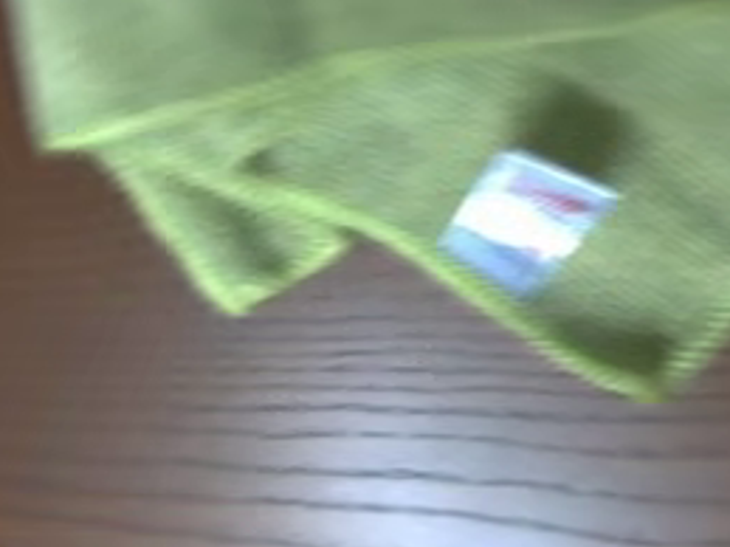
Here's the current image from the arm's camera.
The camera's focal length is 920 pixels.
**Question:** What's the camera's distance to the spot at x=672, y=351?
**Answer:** 17.4 centimeters, roughly.

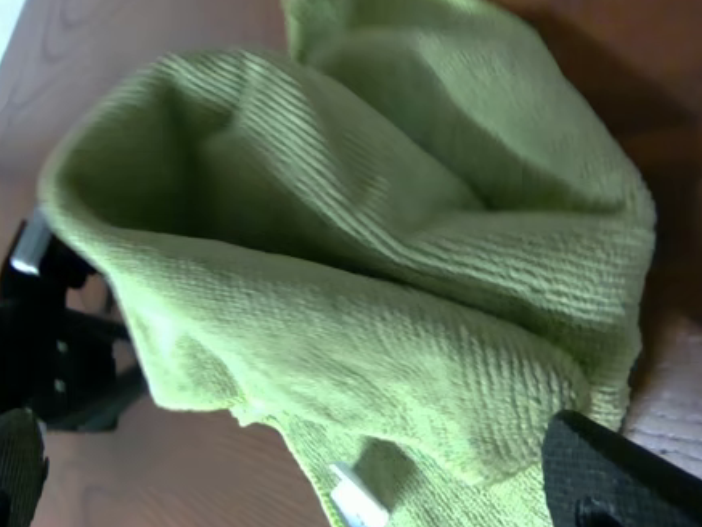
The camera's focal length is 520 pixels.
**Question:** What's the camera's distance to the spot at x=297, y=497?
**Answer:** 22.2 centimeters, roughly.

